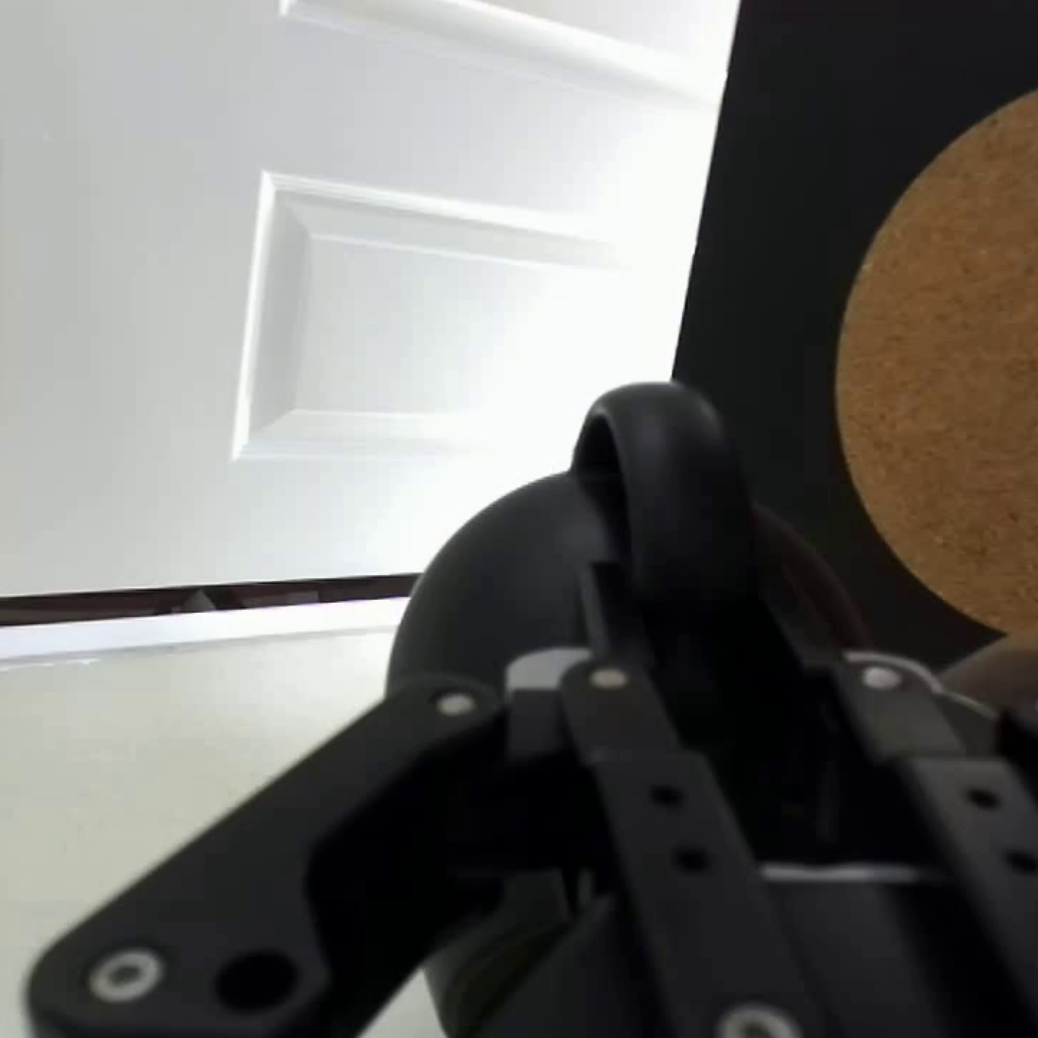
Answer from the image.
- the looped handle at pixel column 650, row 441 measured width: 2.0 cm.
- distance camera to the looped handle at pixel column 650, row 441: 16.8 cm.
